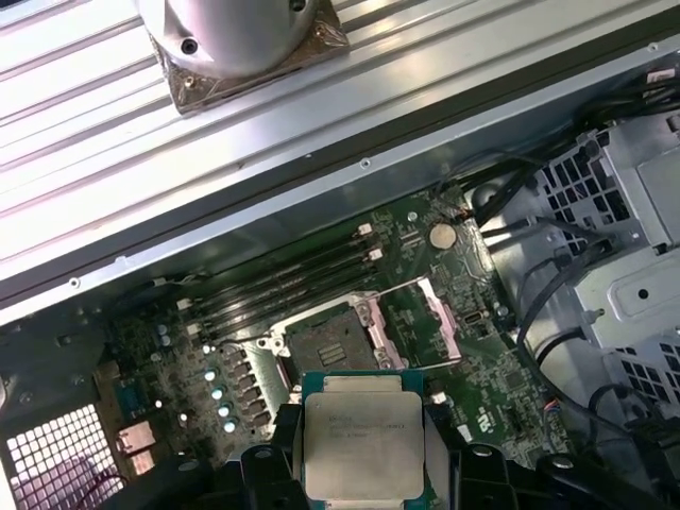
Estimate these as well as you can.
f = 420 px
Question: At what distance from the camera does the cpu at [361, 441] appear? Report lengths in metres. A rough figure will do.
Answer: 0.15 m

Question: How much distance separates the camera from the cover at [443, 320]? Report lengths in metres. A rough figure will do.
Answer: 0.32 m

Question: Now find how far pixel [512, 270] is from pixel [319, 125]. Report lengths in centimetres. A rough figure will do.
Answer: 20 cm

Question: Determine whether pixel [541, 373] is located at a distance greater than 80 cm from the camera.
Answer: no

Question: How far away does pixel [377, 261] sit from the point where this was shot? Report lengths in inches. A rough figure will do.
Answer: 12 in

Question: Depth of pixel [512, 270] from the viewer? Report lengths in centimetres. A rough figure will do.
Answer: 34 cm

